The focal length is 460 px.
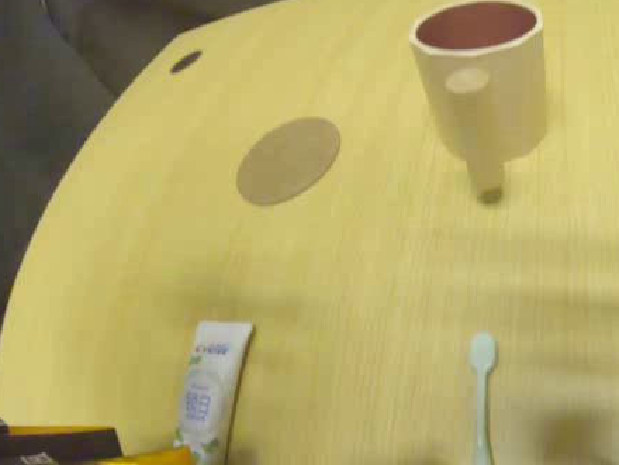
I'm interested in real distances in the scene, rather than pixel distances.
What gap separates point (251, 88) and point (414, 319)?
1.207 feet

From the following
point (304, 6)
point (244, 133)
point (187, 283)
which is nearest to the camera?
point (187, 283)

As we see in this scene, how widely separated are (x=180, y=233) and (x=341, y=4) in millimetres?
402

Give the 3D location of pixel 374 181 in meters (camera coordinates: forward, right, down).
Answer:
(0.319, 0.045, -0.041)

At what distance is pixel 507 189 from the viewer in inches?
10.40

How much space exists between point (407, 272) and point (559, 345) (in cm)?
10.2

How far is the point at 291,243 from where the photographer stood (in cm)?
32.2

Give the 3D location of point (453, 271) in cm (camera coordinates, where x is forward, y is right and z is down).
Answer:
(24.9, 8.3, 2.5)

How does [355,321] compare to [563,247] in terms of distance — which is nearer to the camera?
[563,247]

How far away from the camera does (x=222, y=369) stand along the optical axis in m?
0.27

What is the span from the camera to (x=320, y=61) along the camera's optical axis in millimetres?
465

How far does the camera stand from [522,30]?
0.798 ft

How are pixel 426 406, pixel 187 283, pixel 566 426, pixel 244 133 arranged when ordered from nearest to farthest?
pixel 566 426 → pixel 426 406 → pixel 187 283 → pixel 244 133

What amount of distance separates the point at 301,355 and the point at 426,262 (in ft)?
0.33

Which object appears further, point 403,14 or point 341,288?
point 403,14

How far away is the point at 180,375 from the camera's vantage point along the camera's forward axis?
31.0 cm

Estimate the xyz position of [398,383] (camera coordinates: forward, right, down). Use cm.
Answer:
(22.8, 4.4, 9.2)

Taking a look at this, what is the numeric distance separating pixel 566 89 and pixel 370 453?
0.32 meters

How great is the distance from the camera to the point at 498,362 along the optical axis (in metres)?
0.21

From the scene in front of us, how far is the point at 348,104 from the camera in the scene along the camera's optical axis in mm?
389

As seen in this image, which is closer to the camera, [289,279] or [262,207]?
[289,279]

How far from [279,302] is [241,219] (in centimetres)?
9.6

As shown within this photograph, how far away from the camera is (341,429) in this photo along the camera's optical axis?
0.23 meters
